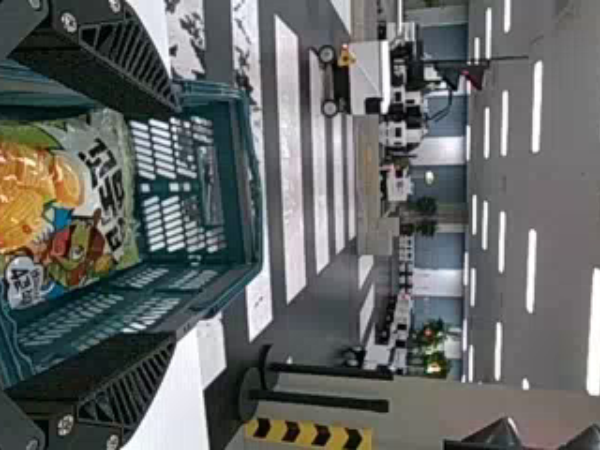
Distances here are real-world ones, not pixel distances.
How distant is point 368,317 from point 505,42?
19.658ft

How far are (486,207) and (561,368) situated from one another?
596.0 cm

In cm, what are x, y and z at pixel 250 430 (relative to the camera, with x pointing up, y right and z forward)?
(-128.3, -30.6, 255.6)

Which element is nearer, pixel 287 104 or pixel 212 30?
pixel 212 30

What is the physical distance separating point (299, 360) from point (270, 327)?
820 mm

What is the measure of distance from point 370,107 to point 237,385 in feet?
9.94

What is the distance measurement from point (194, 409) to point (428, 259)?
1408.1cm

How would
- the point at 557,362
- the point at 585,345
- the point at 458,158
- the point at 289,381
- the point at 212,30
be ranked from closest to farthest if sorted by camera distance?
the point at 212,30, the point at 289,381, the point at 585,345, the point at 557,362, the point at 458,158

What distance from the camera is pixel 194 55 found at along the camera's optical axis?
1990mm

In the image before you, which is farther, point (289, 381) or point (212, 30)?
point (289, 381)

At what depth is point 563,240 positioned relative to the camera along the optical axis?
4.53 metres

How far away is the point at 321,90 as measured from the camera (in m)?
4.33

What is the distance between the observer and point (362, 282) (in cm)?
729.6

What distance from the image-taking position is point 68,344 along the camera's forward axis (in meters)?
0.32

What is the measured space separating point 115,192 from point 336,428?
2.40m

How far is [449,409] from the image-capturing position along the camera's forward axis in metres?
2.60

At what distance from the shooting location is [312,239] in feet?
13.29

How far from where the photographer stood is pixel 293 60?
11.222ft

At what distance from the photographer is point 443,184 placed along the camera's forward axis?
13.30 meters

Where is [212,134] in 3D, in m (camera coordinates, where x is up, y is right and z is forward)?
(0.099, -0.094, 0.448)

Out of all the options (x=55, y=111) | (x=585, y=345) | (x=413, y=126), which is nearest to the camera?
(x=55, y=111)

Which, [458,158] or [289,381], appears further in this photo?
[458,158]

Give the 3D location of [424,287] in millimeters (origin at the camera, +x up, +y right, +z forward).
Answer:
(-2208, 4390, 14041)
